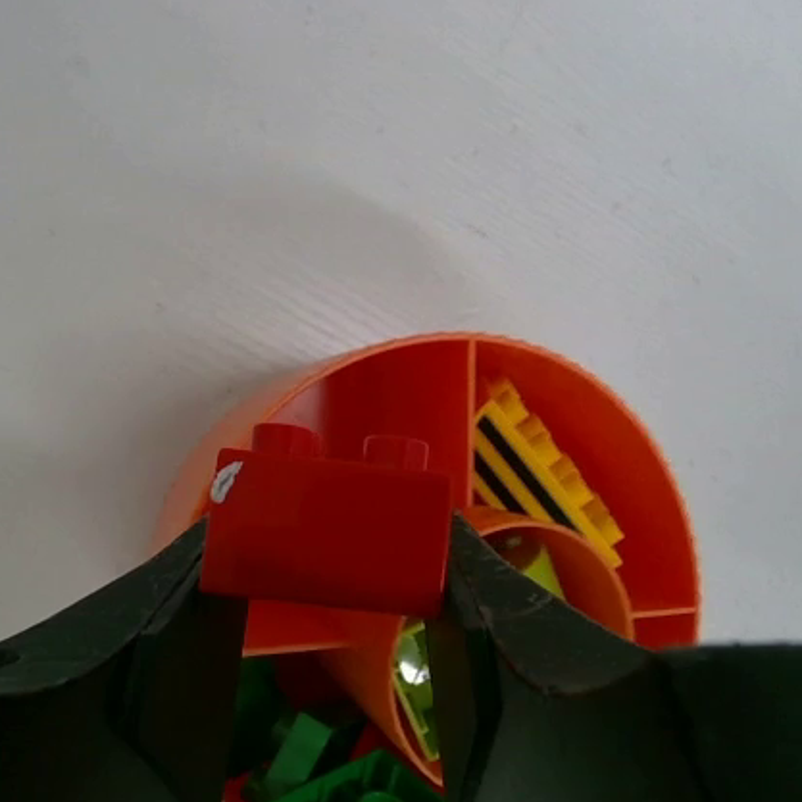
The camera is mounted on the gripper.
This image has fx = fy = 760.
The maximum extent of the red brick at <327, 520> is roughly 1.3 inches.
The red brick at <327, 520> is roughly 0.8 inches across.
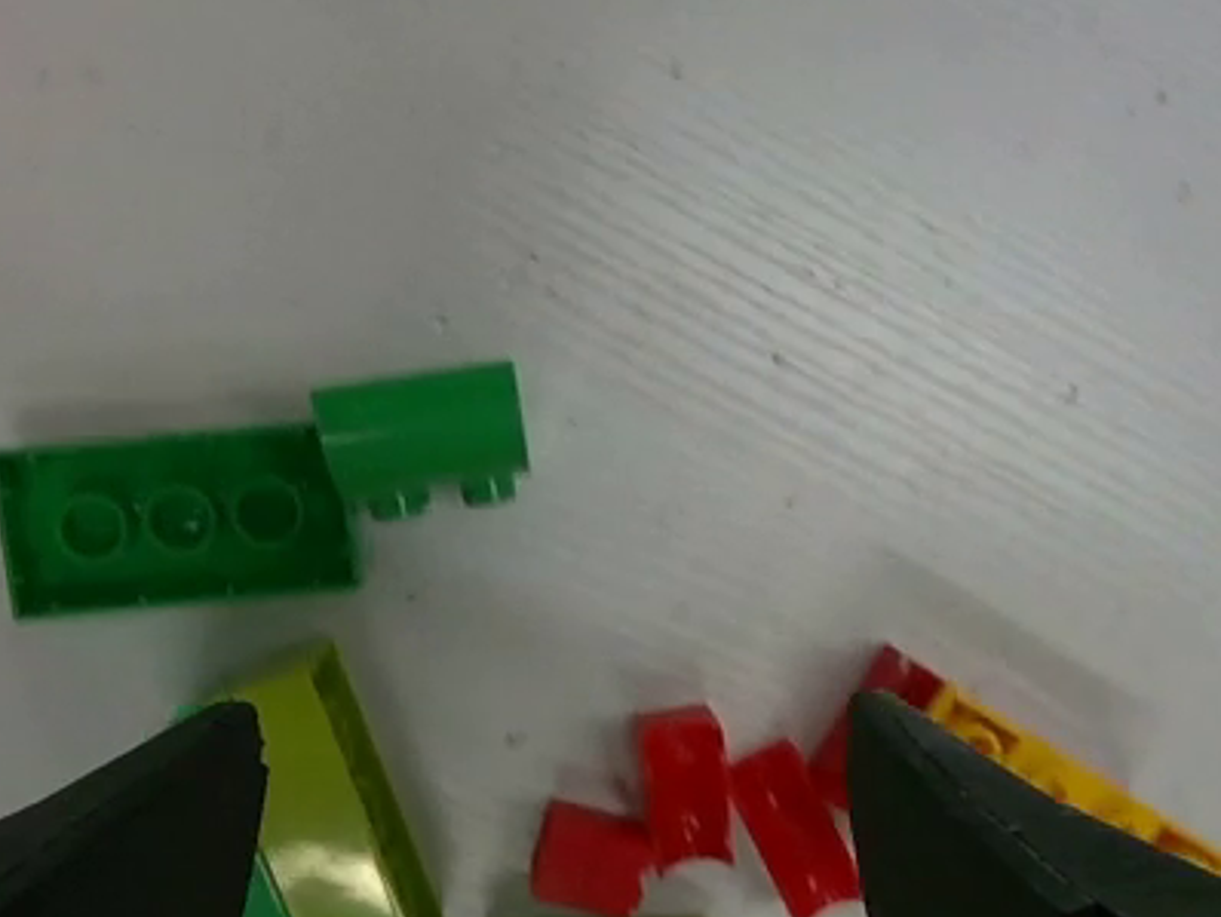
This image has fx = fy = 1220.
The maximum extent of the small green brick at <421, 427> is roughly 1.2 inches.
The small green brick at <421, 427> is roughly 0.8 inches across.
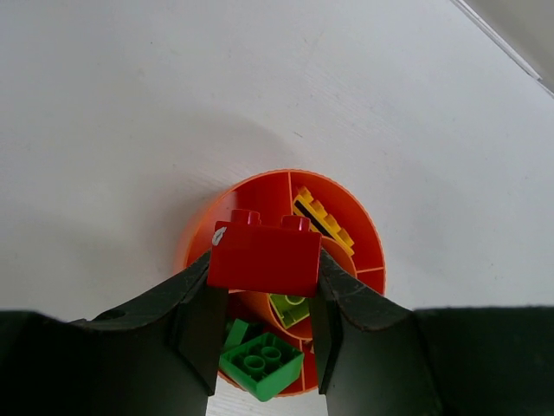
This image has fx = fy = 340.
The maximum extent of the small red plastic lego brick at <264, 258> is roughly 1.3 inches.
The small red plastic lego brick at <264, 258> is roughly 0.8 inches across.
